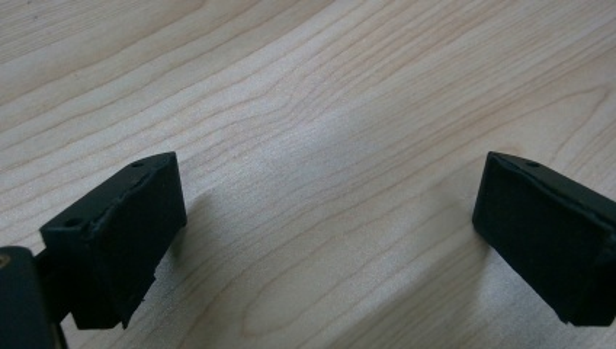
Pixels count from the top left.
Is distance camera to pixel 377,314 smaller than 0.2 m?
yes

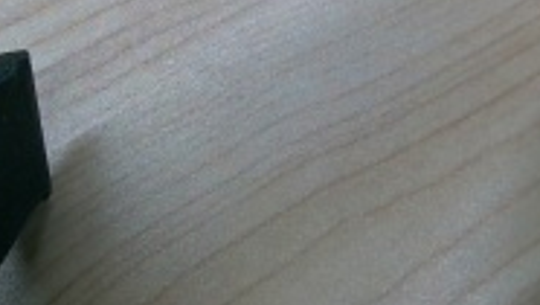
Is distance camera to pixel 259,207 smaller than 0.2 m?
yes

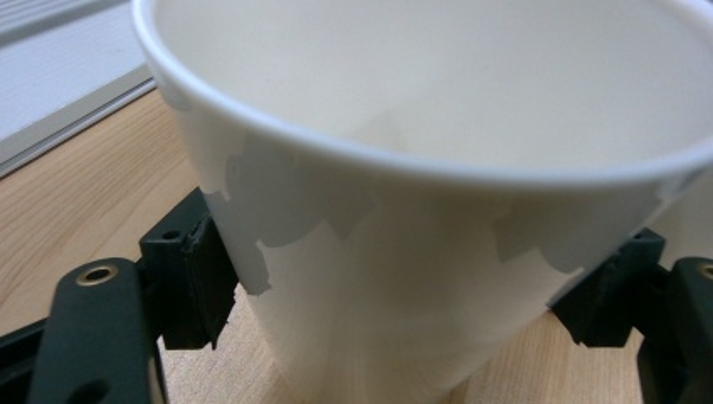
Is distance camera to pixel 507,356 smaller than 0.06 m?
no

